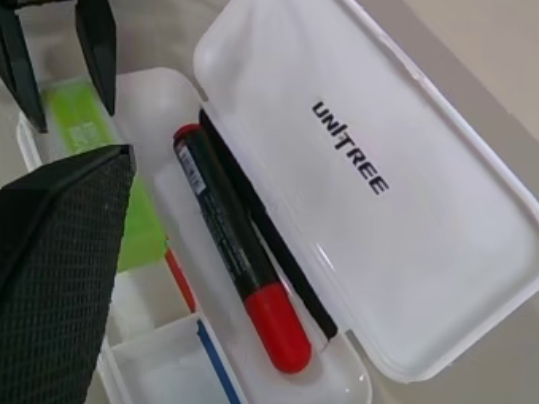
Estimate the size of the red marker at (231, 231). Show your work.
Actual size ≈ 12.1 cm
Edge pixels: (180, 128), (300, 369)
Apparent size = sqrt((300 - 180)^2 + (369 - 128)^2) = 269 px
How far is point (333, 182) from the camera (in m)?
0.26
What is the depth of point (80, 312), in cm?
7.8
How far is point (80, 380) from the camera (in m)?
0.08
